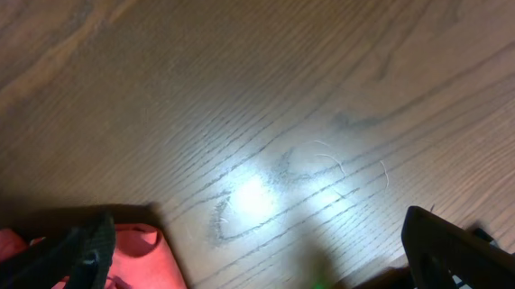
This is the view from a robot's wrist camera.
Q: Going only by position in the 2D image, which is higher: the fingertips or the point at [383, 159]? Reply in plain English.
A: The point at [383, 159] is higher in the 2D image.
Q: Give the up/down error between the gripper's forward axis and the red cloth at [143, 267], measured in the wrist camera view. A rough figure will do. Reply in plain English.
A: Target offset 161 millimeters down.
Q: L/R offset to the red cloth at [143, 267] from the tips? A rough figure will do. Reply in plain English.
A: Estimate: 105 millimeters left.
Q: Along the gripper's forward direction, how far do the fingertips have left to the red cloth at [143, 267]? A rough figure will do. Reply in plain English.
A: Roughly 118 millimeters.
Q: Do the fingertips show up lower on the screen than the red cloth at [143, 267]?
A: No.
